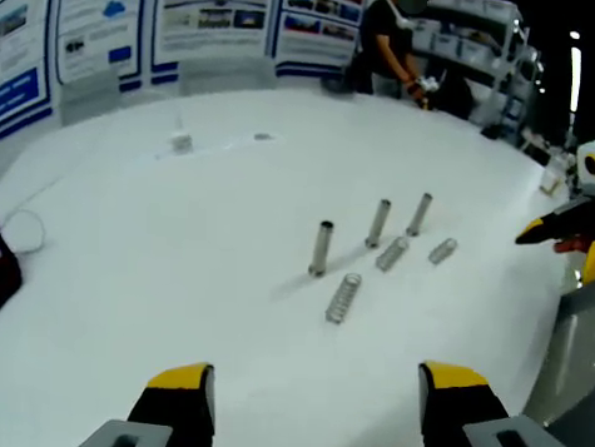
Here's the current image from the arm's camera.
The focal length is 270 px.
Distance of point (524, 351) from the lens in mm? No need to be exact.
178 millimetres

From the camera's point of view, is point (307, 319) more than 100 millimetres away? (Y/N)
Y

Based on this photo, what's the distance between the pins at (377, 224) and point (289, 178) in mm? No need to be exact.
170 millimetres

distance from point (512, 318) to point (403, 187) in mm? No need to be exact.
276 millimetres

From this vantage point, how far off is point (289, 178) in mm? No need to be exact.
394 millimetres

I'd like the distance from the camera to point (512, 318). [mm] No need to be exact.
214 millimetres

